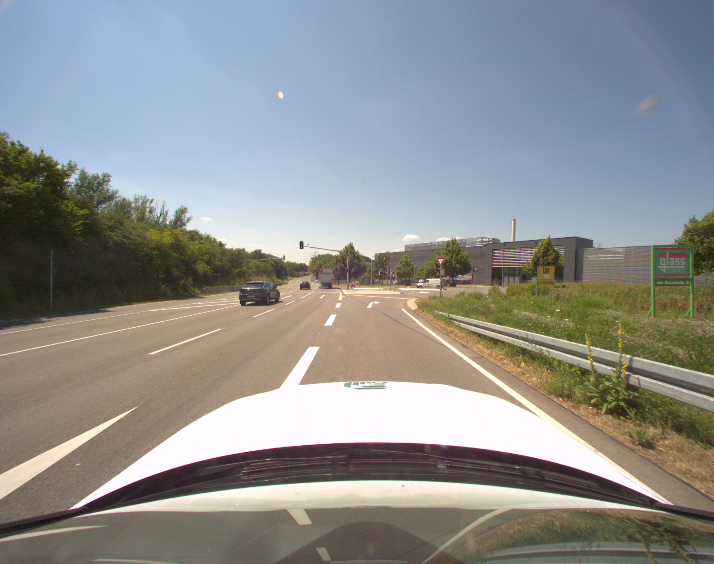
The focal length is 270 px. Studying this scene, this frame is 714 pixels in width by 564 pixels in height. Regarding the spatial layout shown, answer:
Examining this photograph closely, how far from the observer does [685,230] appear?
34895 millimetres

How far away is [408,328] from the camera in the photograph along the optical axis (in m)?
8.39

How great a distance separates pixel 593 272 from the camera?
55755 mm

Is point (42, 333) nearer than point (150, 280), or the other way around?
point (42, 333)

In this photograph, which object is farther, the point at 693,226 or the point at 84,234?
the point at 693,226

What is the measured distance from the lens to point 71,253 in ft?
58.3

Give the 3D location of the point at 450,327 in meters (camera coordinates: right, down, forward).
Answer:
(2.72, 1.42, 8.21)

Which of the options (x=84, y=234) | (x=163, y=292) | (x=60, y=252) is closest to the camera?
(x=60, y=252)

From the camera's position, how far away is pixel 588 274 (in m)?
56.4

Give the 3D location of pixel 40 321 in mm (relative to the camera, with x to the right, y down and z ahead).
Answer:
(-13788, 1731, 11440)

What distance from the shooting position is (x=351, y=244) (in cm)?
7205

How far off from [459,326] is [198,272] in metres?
36.1

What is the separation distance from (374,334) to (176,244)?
27297 mm

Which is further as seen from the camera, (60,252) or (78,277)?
(78,277)

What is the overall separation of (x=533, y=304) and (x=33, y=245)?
99.9 ft

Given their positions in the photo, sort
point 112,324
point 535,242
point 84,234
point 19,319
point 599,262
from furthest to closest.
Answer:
point 535,242
point 599,262
point 84,234
point 19,319
point 112,324

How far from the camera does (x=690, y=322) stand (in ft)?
31.4

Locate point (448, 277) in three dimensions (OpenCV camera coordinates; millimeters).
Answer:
(18069, -636, 55627)

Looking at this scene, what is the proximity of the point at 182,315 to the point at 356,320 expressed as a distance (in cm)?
836

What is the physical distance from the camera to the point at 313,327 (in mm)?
8798

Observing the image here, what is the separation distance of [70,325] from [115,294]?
532 inches

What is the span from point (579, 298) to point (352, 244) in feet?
195

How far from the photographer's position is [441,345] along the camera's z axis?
6160mm
